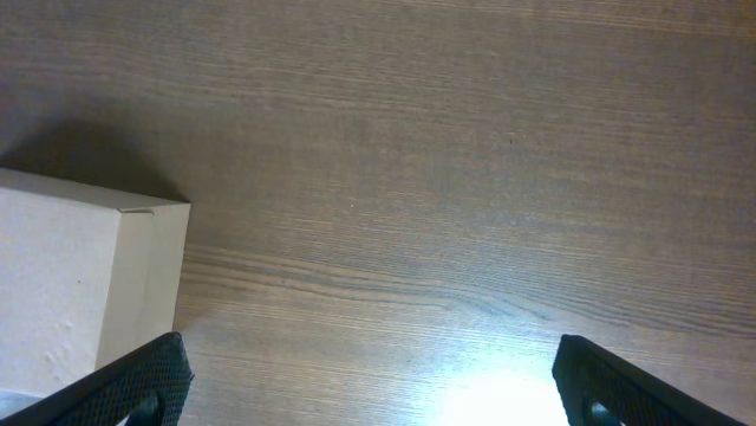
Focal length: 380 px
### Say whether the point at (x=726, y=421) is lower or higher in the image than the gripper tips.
lower

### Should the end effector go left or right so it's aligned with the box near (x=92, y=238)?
left

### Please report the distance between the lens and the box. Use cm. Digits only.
25.6

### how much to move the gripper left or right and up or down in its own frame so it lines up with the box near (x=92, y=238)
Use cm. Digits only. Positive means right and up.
[-19.1, -5.2]

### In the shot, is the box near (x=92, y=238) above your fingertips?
yes

